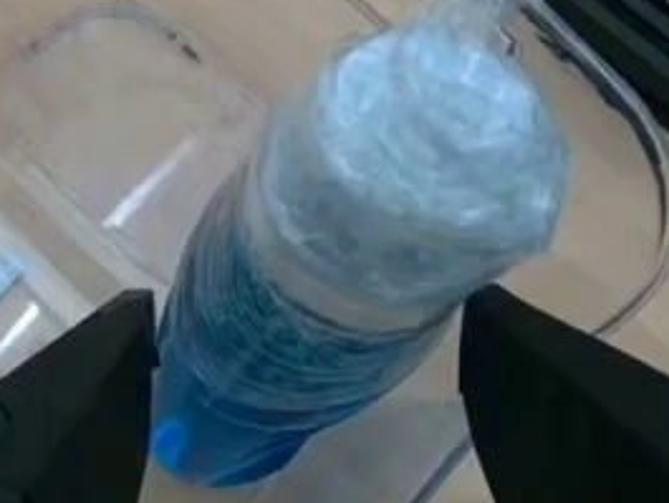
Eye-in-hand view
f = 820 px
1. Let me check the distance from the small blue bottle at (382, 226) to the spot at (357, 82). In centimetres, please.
1.6 cm
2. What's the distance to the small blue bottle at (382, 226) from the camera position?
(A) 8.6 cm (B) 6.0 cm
A
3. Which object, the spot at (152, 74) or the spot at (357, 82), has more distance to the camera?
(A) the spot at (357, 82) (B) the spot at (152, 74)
B
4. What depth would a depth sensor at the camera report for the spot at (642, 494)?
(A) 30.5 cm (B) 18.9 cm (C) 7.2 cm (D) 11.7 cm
C
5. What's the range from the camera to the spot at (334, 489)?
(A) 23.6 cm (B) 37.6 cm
A
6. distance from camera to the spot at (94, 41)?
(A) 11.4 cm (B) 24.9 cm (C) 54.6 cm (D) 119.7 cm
B
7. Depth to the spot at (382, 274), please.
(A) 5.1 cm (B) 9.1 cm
B
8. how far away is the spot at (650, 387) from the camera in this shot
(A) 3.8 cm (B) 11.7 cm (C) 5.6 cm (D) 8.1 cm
D
